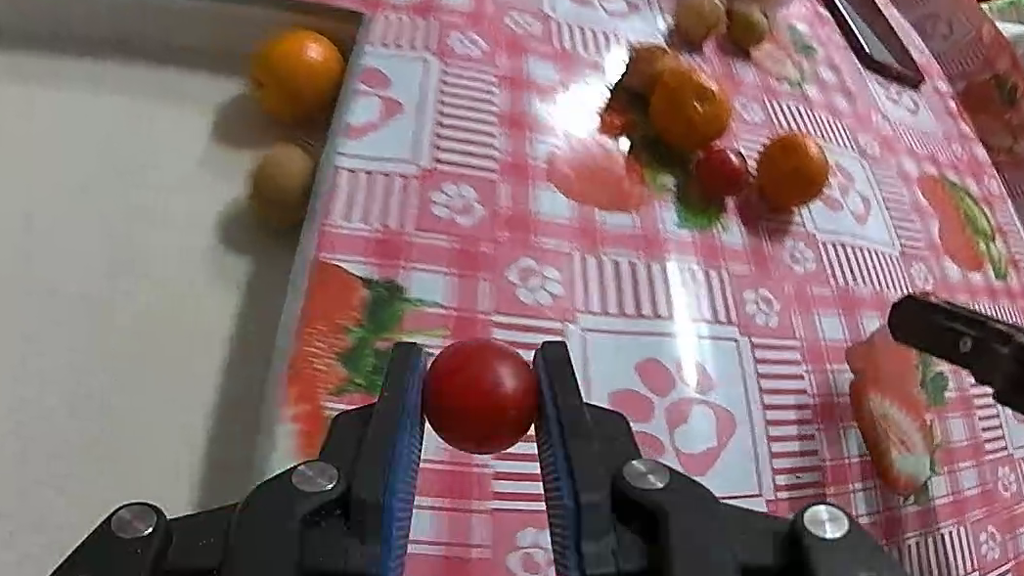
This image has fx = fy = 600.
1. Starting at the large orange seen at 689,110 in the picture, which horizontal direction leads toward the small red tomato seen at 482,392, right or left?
left
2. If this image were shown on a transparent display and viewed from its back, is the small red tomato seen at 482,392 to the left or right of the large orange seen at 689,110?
right
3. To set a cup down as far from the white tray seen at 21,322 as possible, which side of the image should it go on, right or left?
right
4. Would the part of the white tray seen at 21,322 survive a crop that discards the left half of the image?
no
